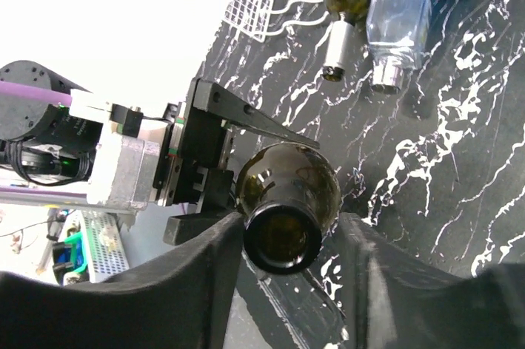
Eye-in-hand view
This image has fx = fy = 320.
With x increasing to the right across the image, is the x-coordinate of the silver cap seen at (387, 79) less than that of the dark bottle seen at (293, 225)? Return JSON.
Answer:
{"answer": "no"}
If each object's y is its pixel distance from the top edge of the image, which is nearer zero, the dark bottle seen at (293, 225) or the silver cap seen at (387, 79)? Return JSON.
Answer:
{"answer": "the silver cap"}
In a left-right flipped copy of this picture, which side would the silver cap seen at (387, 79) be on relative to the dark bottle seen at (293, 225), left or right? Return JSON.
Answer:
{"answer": "left"}
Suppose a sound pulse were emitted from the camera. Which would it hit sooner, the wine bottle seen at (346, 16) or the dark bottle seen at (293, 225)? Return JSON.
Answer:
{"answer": "the dark bottle"}
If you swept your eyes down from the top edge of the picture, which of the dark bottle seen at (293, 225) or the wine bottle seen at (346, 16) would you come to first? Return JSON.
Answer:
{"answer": "the wine bottle"}
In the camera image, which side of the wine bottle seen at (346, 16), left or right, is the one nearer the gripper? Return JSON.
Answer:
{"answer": "left"}
